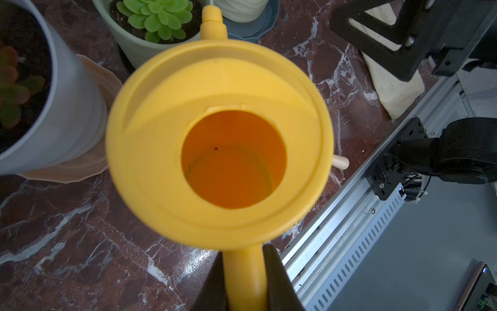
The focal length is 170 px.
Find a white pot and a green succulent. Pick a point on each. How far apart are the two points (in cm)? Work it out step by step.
White pot: at (66, 131), depth ≈ 13.2 cm
Green succulent: at (161, 16), depth ≈ 16.3 cm
Gap across the image ≈ 11.9 cm
Depth gap = 16.3 - 13.2 = 3.1 cm
Straight-line distance = sqrt(gap across the image^2 + depth gap^2) = sqrt(11.9^2 + 3.1^2) = 12.3 cm
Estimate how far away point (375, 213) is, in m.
0.355
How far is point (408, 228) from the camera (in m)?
0.384
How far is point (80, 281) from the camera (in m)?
0.206
